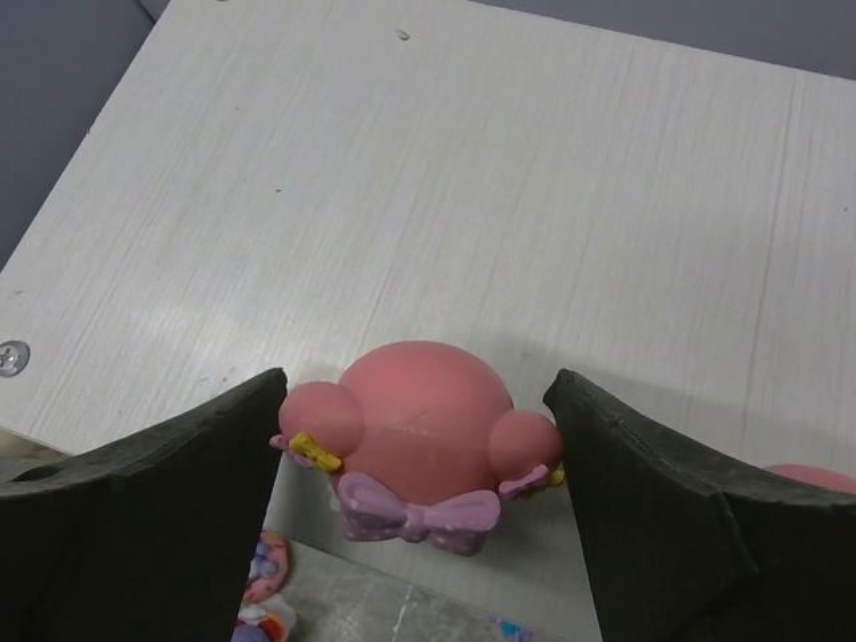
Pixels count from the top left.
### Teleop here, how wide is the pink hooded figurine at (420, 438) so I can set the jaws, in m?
The real width of the pink hooded figurine at (420, 438) is roughly 0.040 m.

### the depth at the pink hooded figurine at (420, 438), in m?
The pink hooded figurine at (420, 438) appears at a camera distance of 0.098 m.

